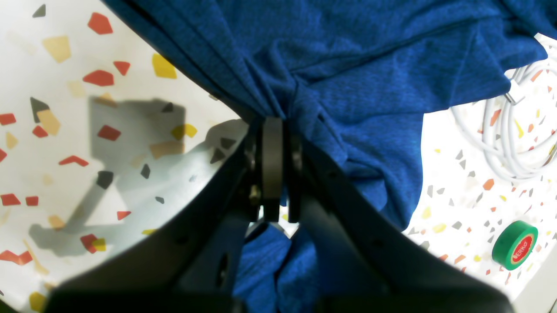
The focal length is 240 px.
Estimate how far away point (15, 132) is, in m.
0.110
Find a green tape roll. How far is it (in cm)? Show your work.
Pixel: (515, 245)
Edge pixels: (500, 265), (529, 224)
Apparent size = sqrt((529 - 500)^2 + (265 - 224)^2) = 50 px
Real size: about 5.2 cm
Depth = focal length * real size / apparent size = 240 * 5.2 / 50 = 25.0 cm
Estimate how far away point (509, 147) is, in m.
0.206
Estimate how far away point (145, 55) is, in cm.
11.6
